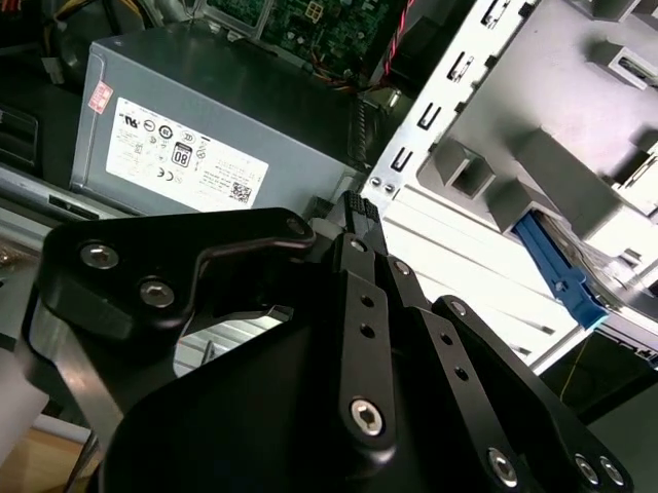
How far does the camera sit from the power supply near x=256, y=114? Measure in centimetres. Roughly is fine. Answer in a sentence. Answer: Measured from the camera, the power supply near x=256, y=114 is 20 centimeters away.
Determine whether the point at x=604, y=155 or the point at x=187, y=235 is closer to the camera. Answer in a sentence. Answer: Depth-wise, of the point at x=604, y=155 and the point at x=187, y=235, the nearer is the point at x=187, y=235.
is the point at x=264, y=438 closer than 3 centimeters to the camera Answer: No.
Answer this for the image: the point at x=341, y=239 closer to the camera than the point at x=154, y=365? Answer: No.
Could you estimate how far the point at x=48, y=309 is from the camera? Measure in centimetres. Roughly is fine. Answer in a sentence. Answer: As far as I can tell, the point at x=48, y=309 is 7 centimeters from the camera.
